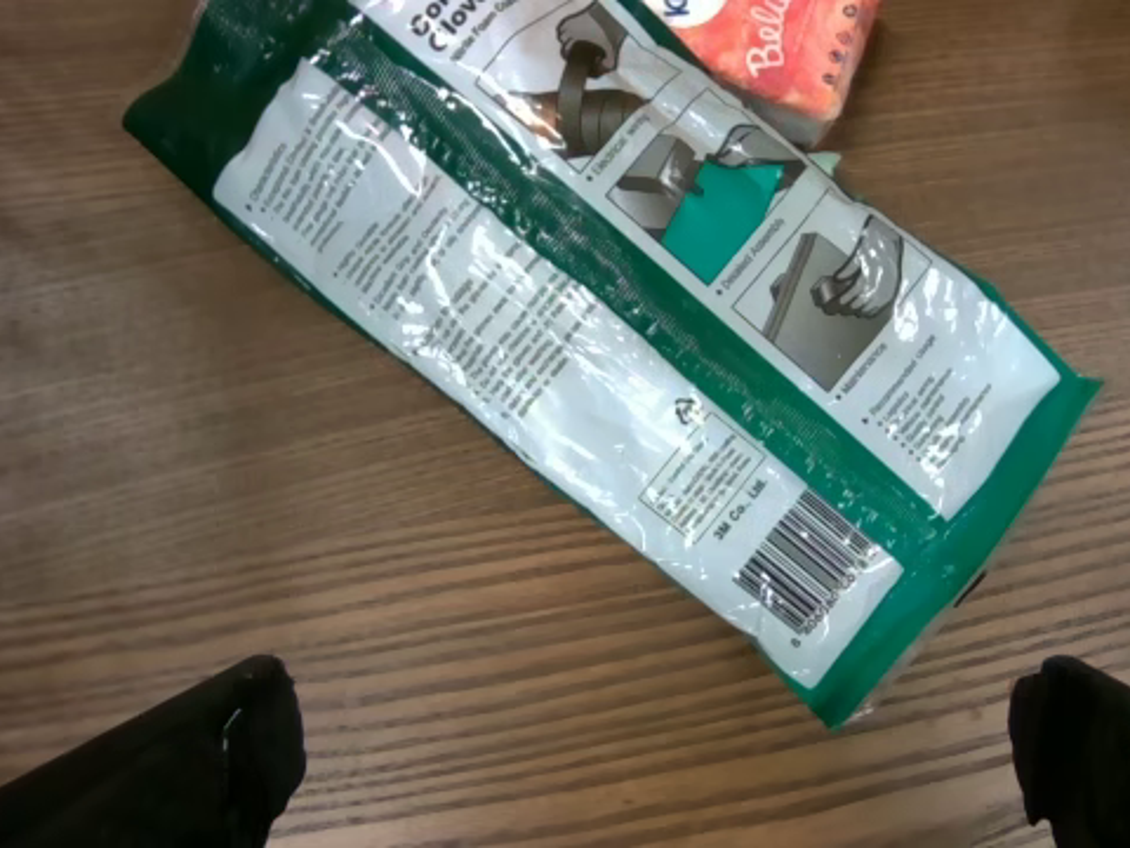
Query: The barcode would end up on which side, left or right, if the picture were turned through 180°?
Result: Left
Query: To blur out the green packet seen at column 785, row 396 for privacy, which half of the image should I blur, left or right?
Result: Right
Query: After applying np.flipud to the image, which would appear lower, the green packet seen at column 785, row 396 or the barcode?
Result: The green packet
